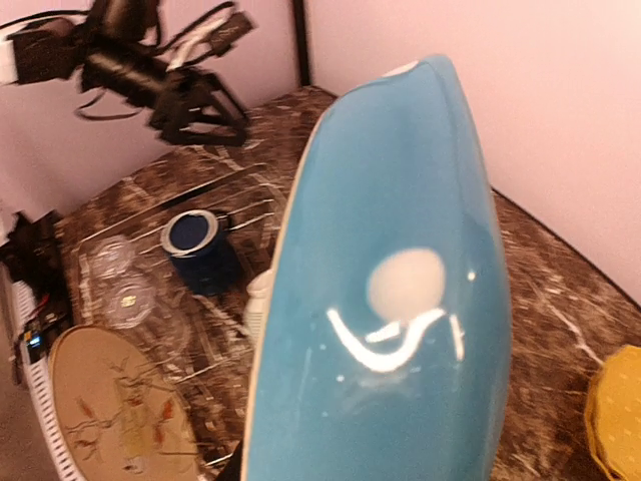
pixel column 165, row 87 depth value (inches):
11.3
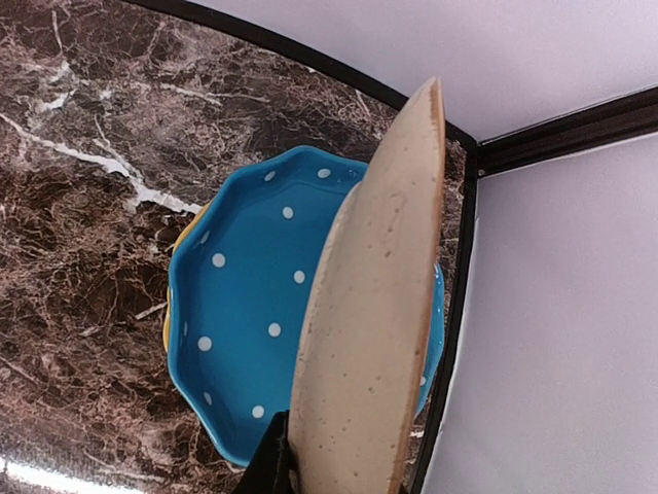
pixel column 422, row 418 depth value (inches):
11.9
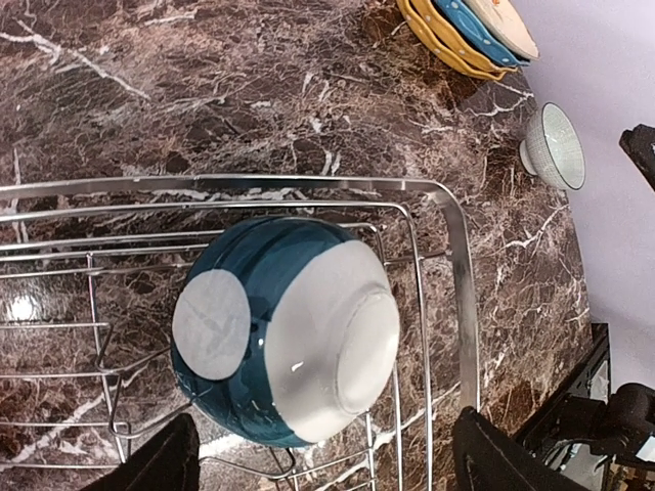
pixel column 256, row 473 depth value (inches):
8.5
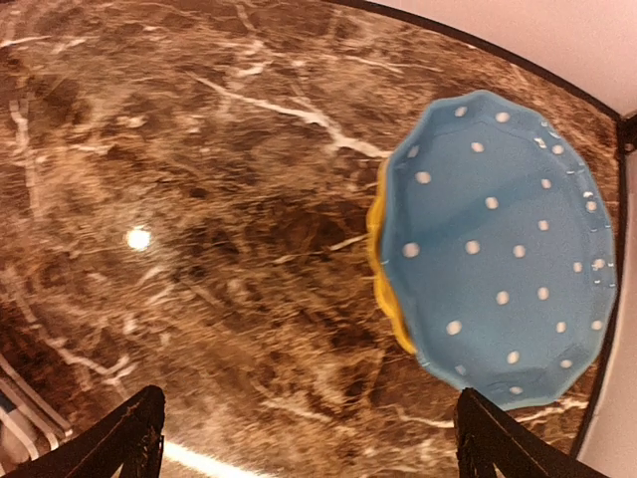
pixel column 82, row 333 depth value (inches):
8.8
